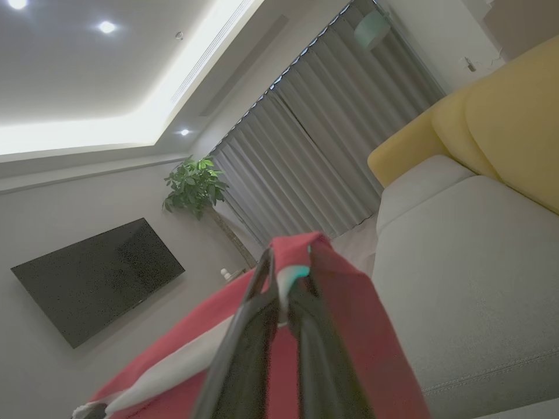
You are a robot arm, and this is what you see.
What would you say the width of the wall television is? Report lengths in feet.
2.4 ft
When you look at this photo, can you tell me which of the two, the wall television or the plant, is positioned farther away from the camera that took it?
the plant
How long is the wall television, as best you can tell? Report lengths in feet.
3.9 ft
